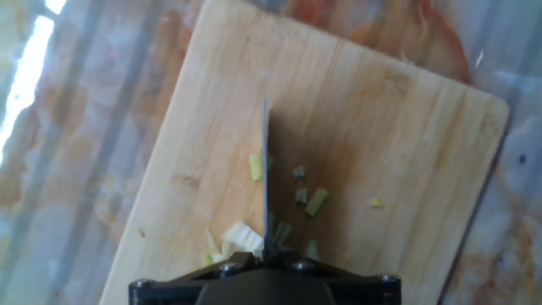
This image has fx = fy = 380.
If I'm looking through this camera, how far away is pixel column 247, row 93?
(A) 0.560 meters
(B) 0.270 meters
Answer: (B) 0.270 meters
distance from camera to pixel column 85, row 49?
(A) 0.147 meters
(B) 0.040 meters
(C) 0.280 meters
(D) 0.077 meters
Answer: (C) 0.280 meters
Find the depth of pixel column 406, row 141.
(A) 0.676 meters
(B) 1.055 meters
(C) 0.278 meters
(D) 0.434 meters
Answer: (C) 0.278 meters
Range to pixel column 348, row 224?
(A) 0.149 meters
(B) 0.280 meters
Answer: (B) 0.280 meters
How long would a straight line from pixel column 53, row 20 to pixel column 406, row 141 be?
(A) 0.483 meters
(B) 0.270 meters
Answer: (B) 0.270 meters
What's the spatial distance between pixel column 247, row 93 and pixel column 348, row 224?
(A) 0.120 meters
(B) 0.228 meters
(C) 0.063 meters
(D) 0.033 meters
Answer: (A) 0.120 meters
